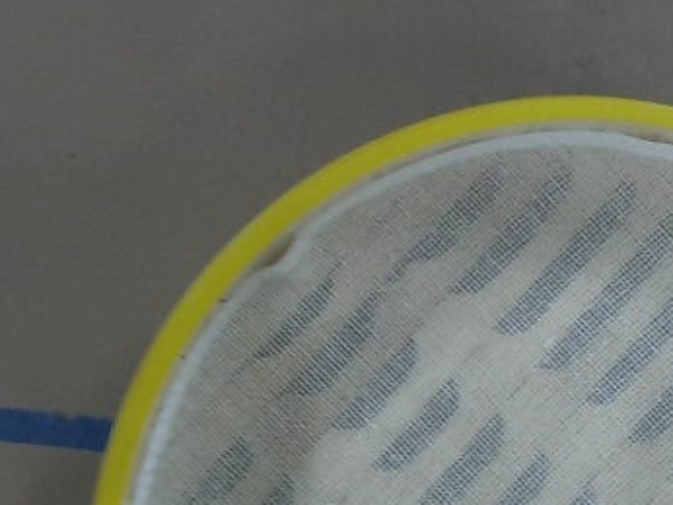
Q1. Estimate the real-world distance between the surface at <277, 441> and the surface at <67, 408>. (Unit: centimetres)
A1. Straight line: 6.9 centimetres.

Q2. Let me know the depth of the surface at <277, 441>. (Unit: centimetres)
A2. It's about 23.4 centimetres away.

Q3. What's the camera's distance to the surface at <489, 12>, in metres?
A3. I'd estimate 0.275 metres.

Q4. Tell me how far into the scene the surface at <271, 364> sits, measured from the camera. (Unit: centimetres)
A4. 23.5 centimetres or so.

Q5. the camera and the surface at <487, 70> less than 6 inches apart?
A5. no

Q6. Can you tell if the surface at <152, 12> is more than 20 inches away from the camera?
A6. no

